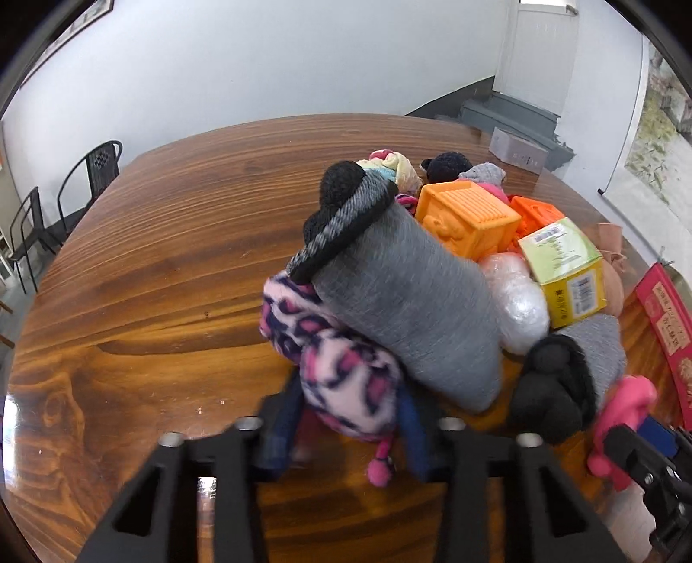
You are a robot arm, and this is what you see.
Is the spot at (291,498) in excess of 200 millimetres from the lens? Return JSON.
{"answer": false}
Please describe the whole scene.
A pile of mixed items, including rolled knit fabric, small boxes and orange plastic objects, sits on a shiny brown wooden table. A gripper reaches in from the bottom of the view towards a pink leopard-print bundle and a grey roll. Behind the table are a pale wall, some chairs on the left and grey steps on the right.
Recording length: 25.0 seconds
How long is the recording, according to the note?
25.0 seconds
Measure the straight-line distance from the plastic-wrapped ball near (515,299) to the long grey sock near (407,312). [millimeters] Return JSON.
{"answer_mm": 78}
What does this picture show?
It shows a gripper at a wooden table with a cluttered heap of rolled fabric items, small boxes and other objects.
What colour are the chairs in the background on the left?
The chairs are black.
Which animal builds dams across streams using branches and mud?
Beavers build dams from branches and mud.
